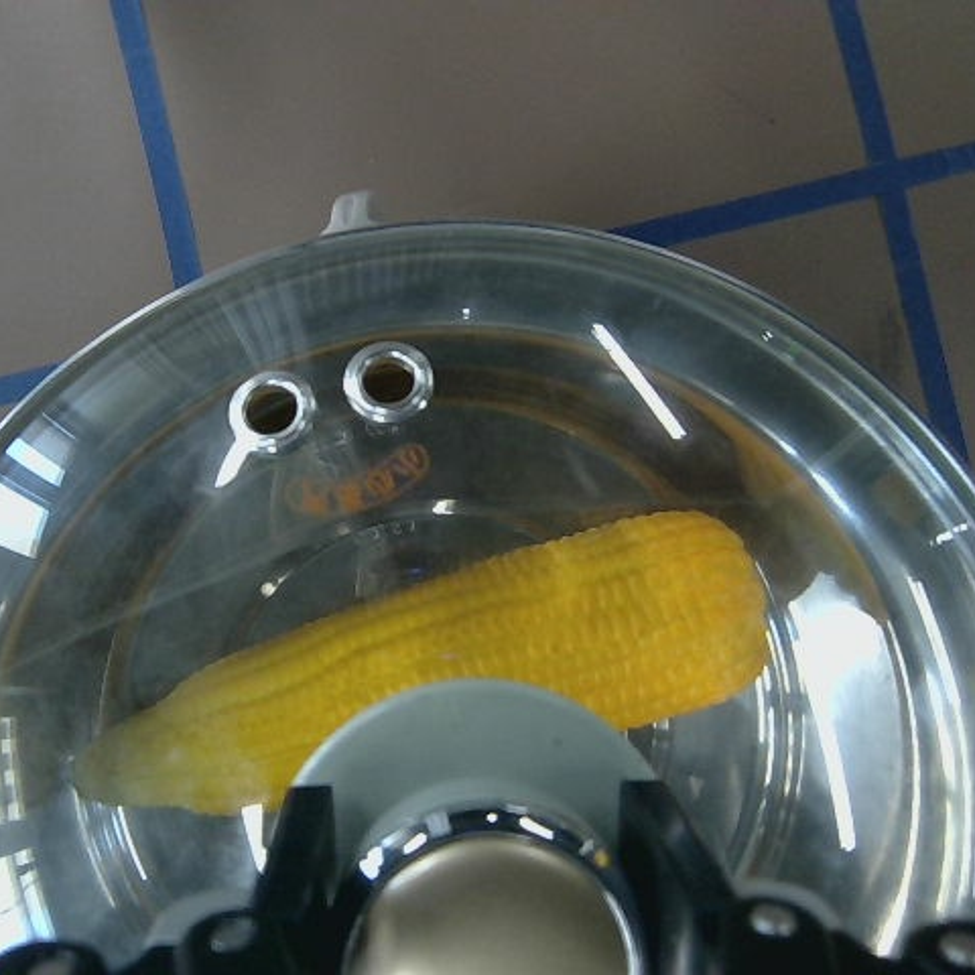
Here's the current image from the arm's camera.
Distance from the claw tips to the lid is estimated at 4.0 inches.
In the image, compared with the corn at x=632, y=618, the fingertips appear lower.
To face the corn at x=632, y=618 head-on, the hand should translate 1.6 inches to the right and 0.9 inches up.
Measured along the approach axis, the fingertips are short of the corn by 2.5 inches.
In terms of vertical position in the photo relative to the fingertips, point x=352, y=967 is further down.
